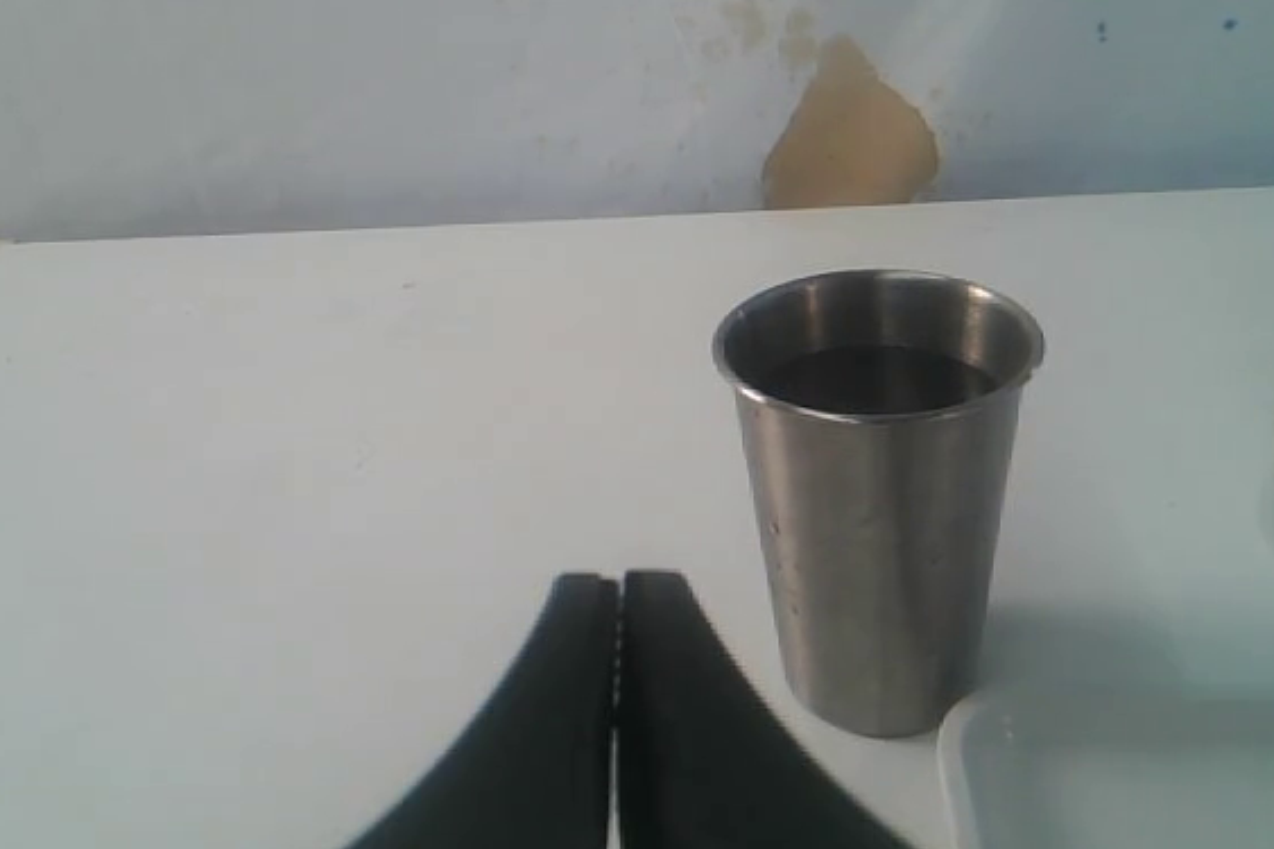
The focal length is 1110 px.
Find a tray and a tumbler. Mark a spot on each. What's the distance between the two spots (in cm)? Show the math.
Tray: at (1100, 820), depth ≈ 31.2 cm
Tumbler: at (879, 501), depth ≈ 29.3 cm
Offset in the image plane ≈ 11.2 cm
Depth offset = 31.2 - 29.3 = 1.9 cm
Distance = √(offset in the image plane² + depth offset²) = √(11.2² + 1.9²) = 11.4 cm
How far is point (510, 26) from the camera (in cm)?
74.4
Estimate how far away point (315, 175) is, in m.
0.819
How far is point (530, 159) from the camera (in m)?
0.789
